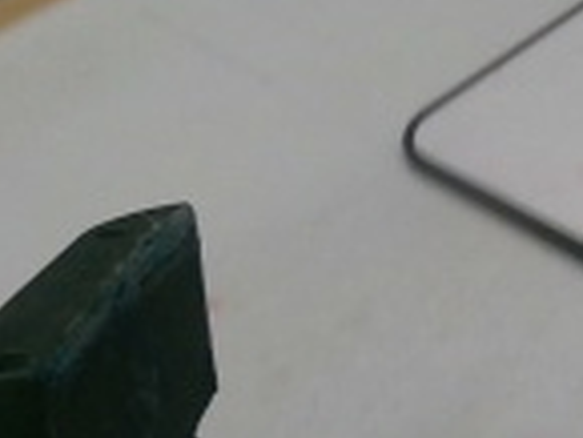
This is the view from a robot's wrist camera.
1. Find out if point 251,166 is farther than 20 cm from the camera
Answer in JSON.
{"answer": true}
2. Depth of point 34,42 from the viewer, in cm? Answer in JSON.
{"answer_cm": 40.9}
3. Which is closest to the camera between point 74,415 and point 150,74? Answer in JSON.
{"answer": "point 74,415"}
